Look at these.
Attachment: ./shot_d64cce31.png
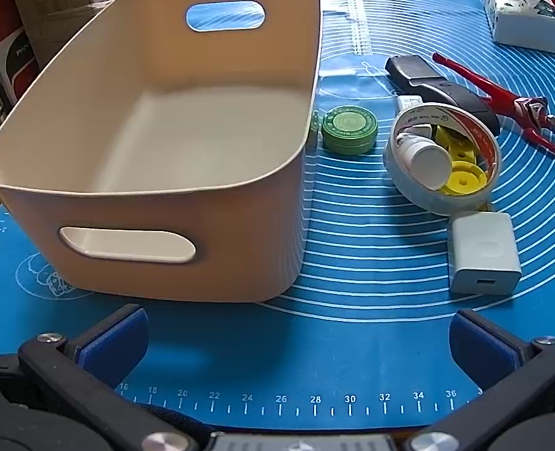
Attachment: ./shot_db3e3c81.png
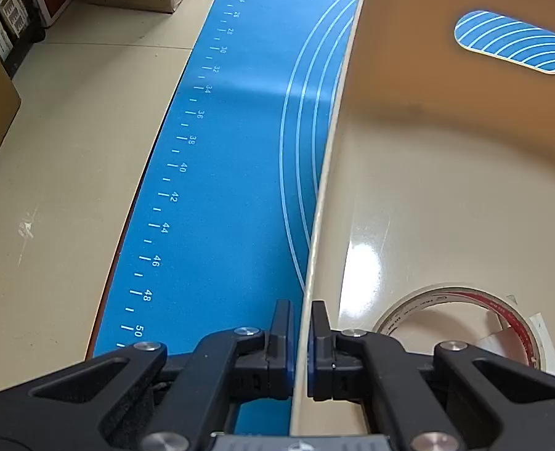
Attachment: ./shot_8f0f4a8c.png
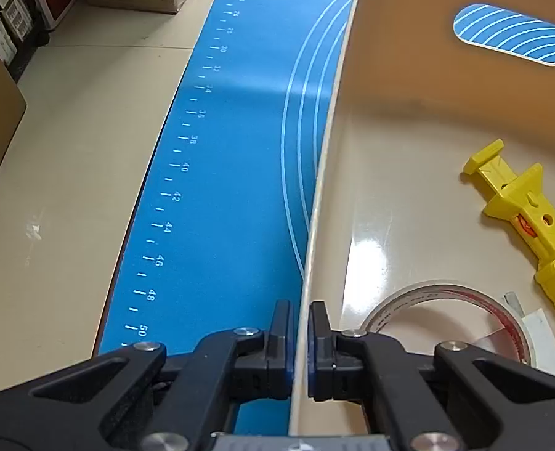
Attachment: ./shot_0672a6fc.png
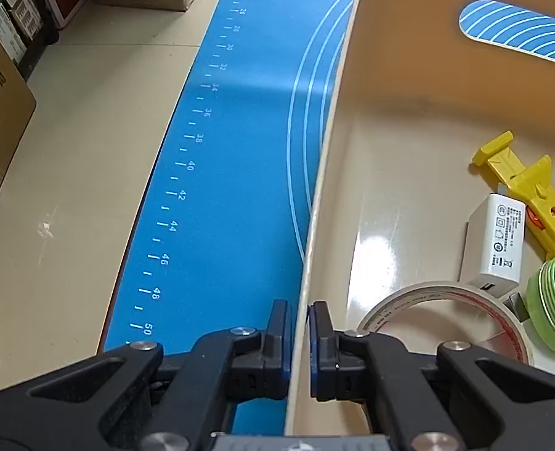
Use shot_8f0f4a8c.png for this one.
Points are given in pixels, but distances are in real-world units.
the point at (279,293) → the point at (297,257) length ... 1 inch.
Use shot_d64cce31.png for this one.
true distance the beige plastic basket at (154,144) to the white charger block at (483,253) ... 12 inches.
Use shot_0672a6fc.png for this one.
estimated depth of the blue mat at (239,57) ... 12 inches.
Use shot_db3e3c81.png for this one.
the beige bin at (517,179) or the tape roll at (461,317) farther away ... The beige bin.
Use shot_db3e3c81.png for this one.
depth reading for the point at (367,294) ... 9 inches.
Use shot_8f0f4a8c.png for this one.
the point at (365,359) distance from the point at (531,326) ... 6 inches.
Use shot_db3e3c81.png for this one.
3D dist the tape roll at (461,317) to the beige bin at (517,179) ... 4 inches.
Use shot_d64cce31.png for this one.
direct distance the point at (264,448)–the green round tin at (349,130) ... 13 inches.
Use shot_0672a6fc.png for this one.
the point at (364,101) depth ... 11 inches.
